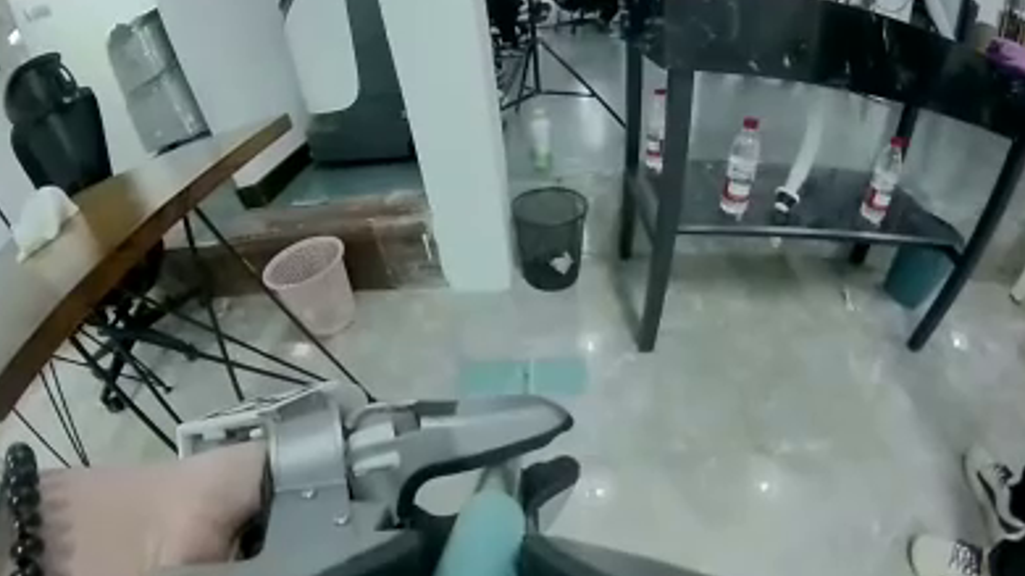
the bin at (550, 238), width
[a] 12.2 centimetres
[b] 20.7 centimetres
b
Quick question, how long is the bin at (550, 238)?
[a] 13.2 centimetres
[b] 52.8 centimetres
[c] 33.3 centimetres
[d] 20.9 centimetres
c
